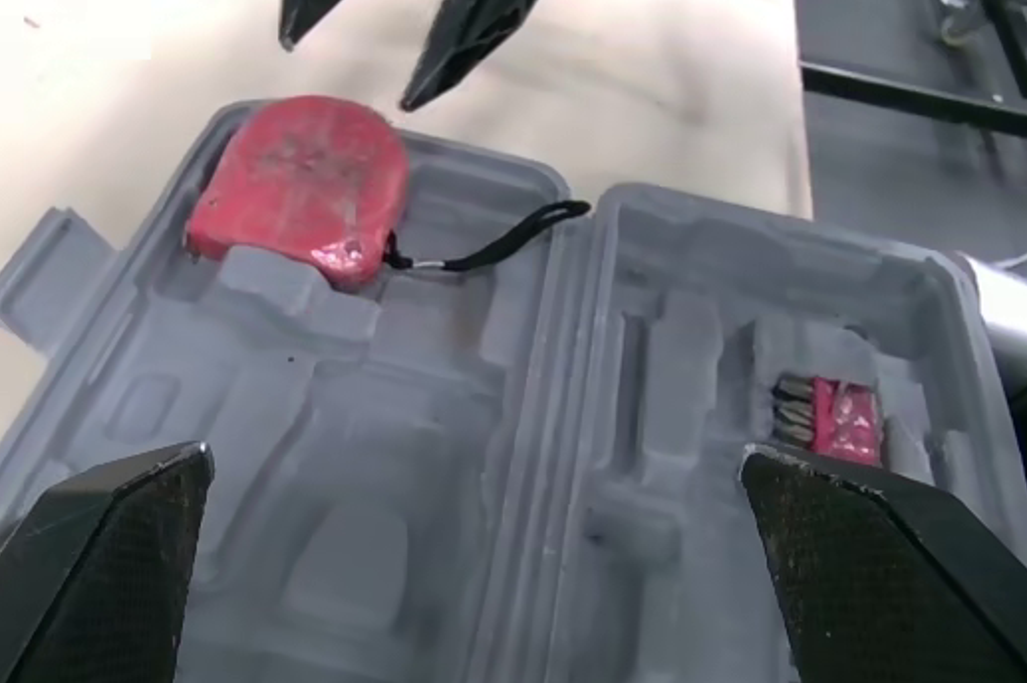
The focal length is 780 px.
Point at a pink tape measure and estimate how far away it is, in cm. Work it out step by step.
Pixel: (302, 175)
Edges: (217, 165), (402, 204)
Span in the image = sqrt((402 - 217)**2 + (204 - 165)**2) = 189 px
Real span ~ 6.0 cm
Depth = focal length * real span / span in the image = 780 * 6.0 / 189 = 24.8 cm
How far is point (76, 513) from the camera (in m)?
0.072
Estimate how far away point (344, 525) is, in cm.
19.0
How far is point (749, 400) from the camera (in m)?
0.217
